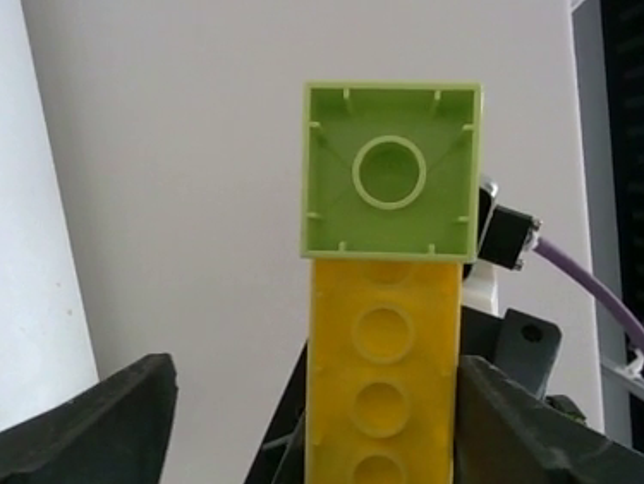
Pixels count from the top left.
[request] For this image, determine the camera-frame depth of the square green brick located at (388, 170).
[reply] 12.6 centimetres.
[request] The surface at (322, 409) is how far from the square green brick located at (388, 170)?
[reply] 5.1 centimetres.
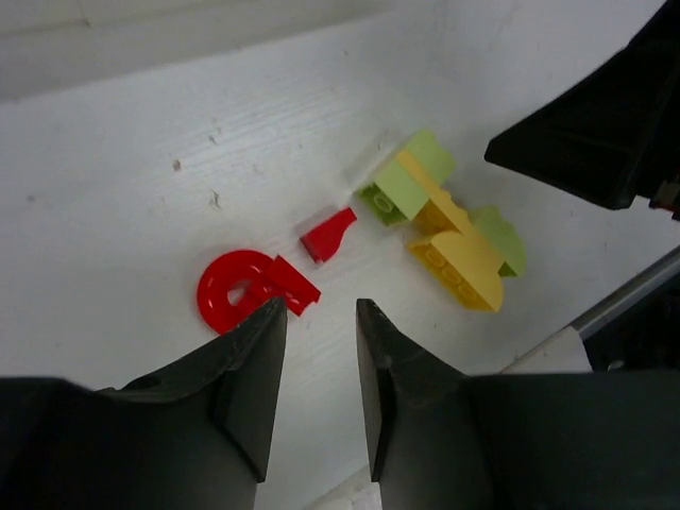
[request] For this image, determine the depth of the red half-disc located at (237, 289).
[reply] 22.7 centimetres.
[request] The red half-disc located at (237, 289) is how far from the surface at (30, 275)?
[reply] 9.8 centimetres.
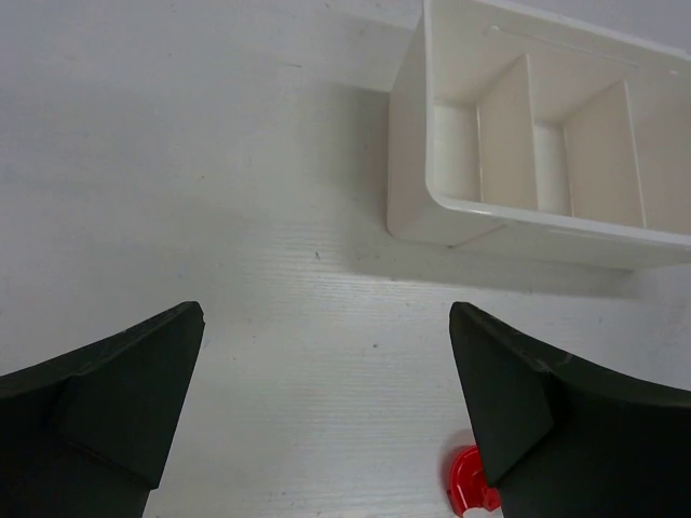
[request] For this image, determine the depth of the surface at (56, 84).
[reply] 27.0 centimetres.
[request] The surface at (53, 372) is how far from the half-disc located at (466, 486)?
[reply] 26.7 centimetres.
